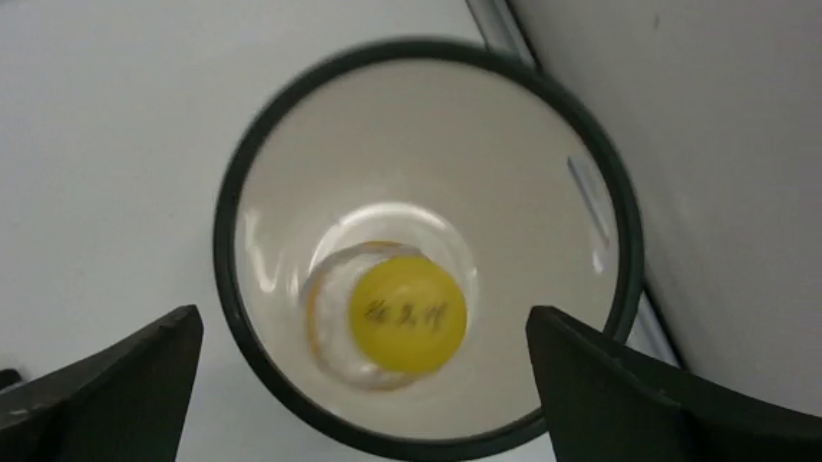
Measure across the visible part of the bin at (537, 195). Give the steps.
True size ≈ 19.6 cm
Edges: (284, 404), (563, 90)
Size in pixels = √((563 - 284)² + (404 - 90)²) = 420 px
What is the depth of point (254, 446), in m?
0.465
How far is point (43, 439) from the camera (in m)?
0.078
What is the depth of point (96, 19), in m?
0.537
